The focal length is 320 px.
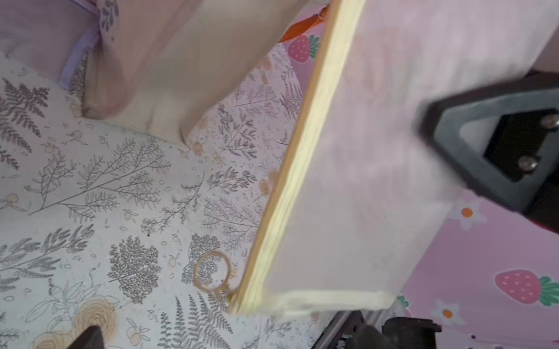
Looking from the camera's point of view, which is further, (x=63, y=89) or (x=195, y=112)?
(x=195, y=112)

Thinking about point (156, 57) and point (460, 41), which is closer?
point (460, 41)

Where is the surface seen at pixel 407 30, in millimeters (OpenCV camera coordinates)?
(50, -55, 135)

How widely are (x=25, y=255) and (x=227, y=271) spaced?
228 mm

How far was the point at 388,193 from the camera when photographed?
17.6 centimetres

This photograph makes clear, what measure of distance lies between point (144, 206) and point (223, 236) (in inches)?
4.68

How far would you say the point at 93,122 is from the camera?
1.082 ft

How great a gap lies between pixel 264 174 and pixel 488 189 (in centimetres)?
38.4

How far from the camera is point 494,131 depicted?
0.604 ft

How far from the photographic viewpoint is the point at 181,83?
33.0 cm

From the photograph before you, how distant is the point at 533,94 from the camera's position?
0.16m

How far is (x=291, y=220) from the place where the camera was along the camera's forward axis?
0.487ft

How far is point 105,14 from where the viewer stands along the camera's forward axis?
0.30m

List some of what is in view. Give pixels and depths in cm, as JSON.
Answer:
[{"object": "canvas bag", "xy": [209, 8], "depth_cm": 26.3}, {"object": "pouch", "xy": [383, 82], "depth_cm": 14.2}]

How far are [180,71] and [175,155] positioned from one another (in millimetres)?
125

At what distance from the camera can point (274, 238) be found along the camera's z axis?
0.15m

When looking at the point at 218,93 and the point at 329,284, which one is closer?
the point at 329,284

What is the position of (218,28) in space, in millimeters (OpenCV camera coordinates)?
(-59, -128, 287)
